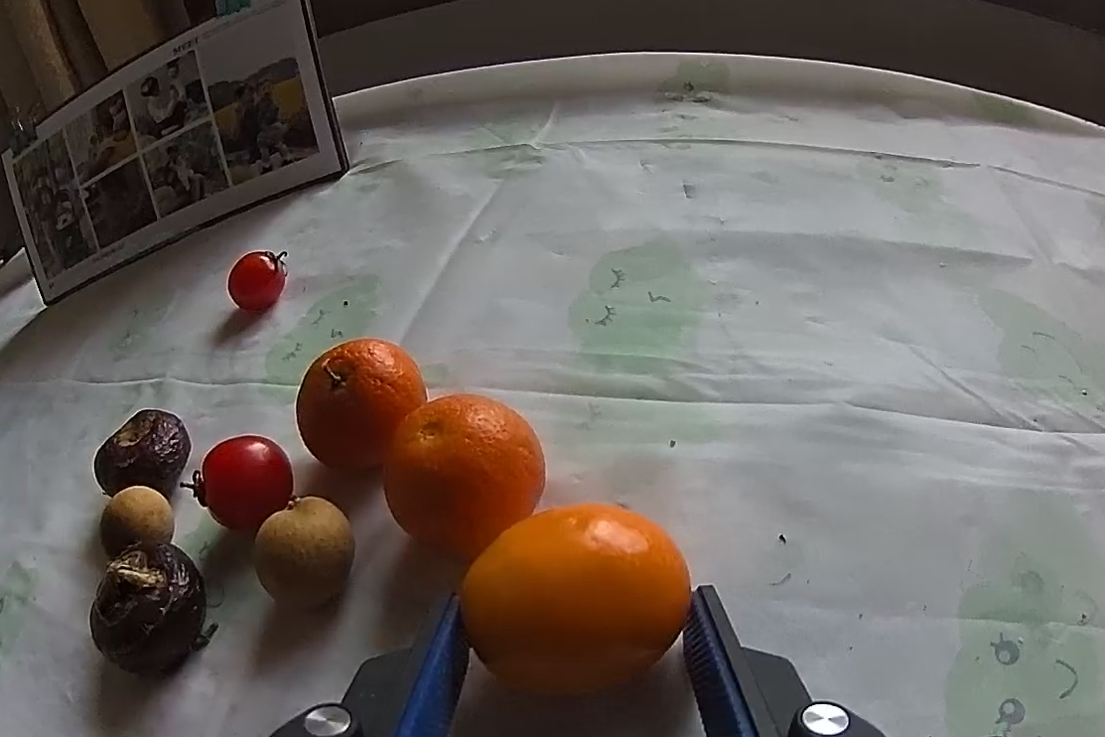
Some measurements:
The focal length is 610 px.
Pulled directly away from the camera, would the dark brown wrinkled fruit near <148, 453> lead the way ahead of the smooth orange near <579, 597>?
yes

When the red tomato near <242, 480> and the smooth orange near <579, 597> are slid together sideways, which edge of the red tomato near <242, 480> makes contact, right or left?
right

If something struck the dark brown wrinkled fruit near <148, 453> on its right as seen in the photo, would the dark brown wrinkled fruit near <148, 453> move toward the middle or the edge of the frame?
the edge

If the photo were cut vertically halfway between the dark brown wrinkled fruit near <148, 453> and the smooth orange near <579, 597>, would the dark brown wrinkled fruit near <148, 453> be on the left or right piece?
left

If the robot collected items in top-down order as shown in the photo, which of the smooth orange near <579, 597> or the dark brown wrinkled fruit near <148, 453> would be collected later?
the smooth orange

